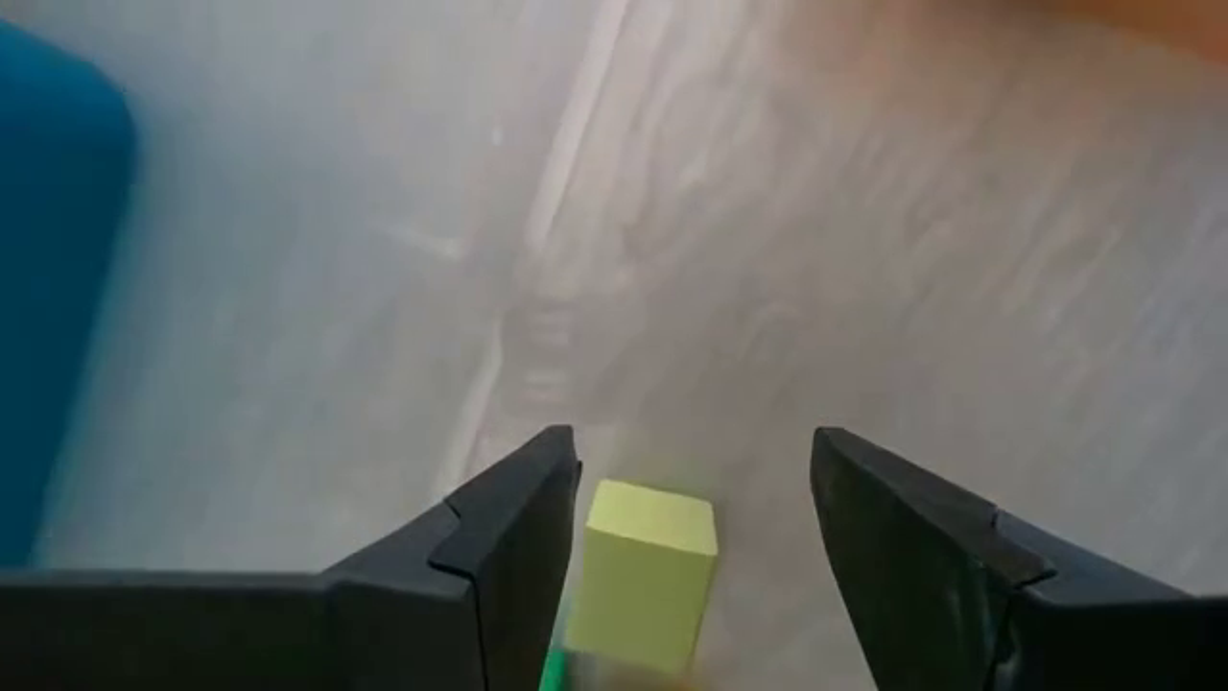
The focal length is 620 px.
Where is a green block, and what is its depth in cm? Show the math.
Pixel: (649, 530)
Edge pixels: (583, 564), (707, 592)
Span in pixels = √((707 - 583)² + (592 - 564)²) = 127 px
Actual span ≈ 2.7 cm
Depth = focal length · actual span / span in pixels = 620 · 2.7 / 127 = 13.2 cm
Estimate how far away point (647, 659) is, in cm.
13.6
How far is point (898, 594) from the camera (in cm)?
7.6
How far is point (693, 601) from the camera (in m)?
0.133
